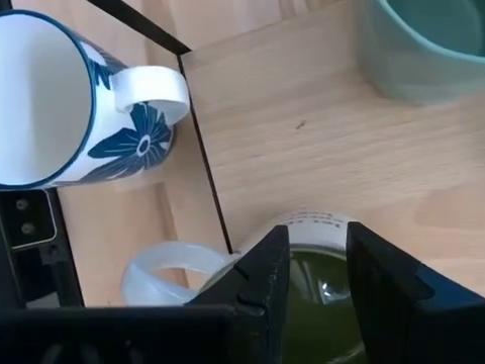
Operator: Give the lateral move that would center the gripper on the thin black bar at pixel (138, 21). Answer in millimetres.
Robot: Left by 87 mm.
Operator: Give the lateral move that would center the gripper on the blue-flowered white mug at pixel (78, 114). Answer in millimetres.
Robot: Left by 109 mm.
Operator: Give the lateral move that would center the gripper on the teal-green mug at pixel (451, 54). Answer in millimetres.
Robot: Right by 37 mm.
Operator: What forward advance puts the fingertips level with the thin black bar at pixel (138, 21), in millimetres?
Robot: ~88 mm.
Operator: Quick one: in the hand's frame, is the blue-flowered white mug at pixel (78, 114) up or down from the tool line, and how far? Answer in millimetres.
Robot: Up by 32 mm.
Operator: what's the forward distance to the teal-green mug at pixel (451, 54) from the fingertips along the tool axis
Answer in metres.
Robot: ~0.008 m.
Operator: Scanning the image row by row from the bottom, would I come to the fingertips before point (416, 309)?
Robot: No.
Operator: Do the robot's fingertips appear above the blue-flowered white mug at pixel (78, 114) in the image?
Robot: No.
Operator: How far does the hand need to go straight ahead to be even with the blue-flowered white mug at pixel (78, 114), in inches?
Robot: ~2.2 in.
